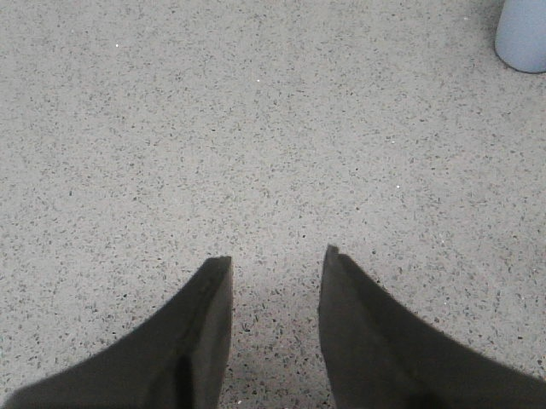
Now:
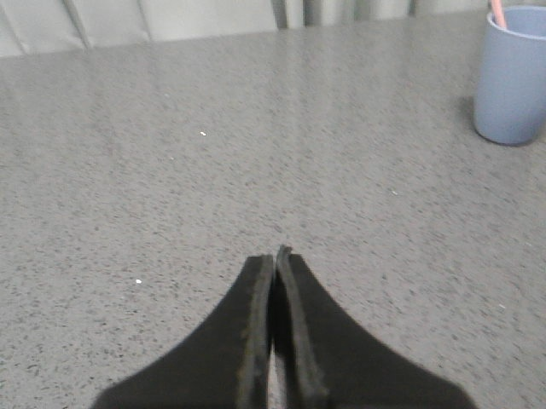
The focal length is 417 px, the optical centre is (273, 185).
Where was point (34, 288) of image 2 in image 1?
[20, 266]
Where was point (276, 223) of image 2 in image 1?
[265, 185]
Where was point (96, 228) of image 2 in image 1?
[73, 191]
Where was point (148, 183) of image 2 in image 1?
[122, 129]
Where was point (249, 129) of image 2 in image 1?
[231, 47]
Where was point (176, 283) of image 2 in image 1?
[164, 260]
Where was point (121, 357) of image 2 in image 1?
hidden
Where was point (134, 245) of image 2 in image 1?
[116, 214]
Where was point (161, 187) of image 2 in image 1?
[137, 134]
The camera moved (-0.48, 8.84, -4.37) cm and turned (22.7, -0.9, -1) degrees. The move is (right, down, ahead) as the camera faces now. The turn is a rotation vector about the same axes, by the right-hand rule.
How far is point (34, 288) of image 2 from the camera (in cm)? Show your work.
Same point in image 1: (20, 266)
Lens distortion: small
Corrected for the turn = (20, 266) rotated by (-22.7, 0.9, 1) degrees = (-18, 455)
Disparity in y = 455 − 288 = 167 px
Pixels from centre = 455 − 185 = 270 px
Depth = (focal length × move down − pixels from centre × move ahead) ÷ disparity = (417 × 8.84 − 270 × (-4.37)) ÷ 167 = (3686.28 − (-1179.9)) ÷ 167 = 4866.18 ÷ 167 = 29.1 cm
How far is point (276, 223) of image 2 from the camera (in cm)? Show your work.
Same point in image 1: (265, 185)
Lens distortion: small
Corrected for the turn = (265, 185) rotated by (-22.7, 0.9, 1) degrees = (270, 359)
Disparity in y = 359 − 223 = 136 px
Pixels from centre = 359 − 185 = 174 px
Depth = (focal length × move down − pixels from centre × move ahead) ÷ disparity = (417 × 8.84 − 174 × (-4.37)) ÷ 136 = (3686.28 − (-760.38)) ÷ 136 = 4446.66 ÷ 136 = 32.7 cm
